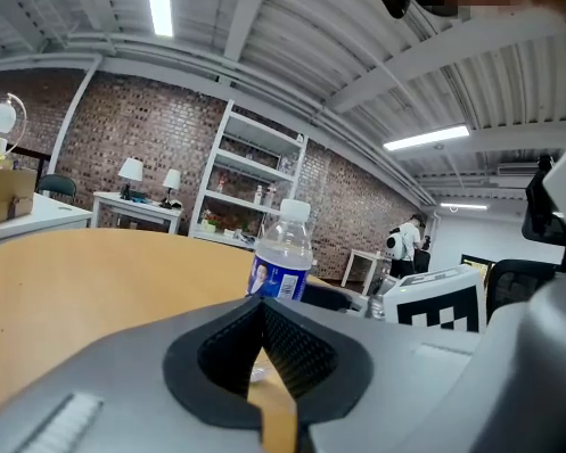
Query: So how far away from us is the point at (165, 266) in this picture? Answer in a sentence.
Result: The distance between the camera and the point at (165, 266) comes out to 42 centimetres.
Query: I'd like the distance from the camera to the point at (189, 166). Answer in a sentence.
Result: In this image, the depth of the point at (189, 166) is roughly 188 centimetres.
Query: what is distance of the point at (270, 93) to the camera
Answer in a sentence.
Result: Along the camera's viewing axis, the point at (270, 93) is 192 centimetres out.
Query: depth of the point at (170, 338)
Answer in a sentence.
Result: Seen from the camera, the point at (170, 338) lies at a depth of 7 centimetres.
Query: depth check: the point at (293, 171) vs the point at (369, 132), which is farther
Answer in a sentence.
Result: Of the point at (293, 171) and the point at (369, 132), the more remote from the camera is the point at (369, 132).
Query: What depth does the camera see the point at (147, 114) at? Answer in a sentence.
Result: The distance between the camera and the point at (147, 114) comes out to 149 centimetres.
